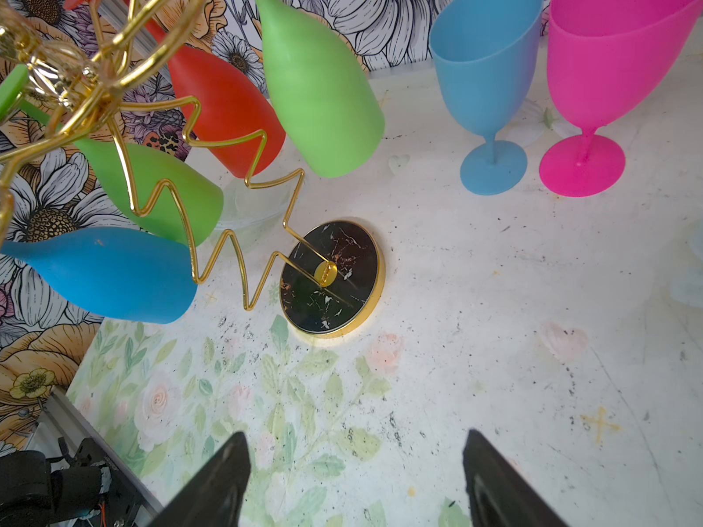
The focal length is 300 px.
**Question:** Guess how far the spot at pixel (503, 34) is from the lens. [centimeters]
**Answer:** 26.8 centimeters.

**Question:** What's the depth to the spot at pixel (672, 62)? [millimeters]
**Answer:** Looks like 197 millimeters.

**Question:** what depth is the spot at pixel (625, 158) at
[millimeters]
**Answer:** Somewhere near 305 millimeters.

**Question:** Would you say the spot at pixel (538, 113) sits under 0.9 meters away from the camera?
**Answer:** Yep

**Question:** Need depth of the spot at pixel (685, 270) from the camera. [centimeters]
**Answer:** Maybe 25.0 centimeters.

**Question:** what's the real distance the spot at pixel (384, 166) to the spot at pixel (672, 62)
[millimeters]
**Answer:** approx 299 millimeters

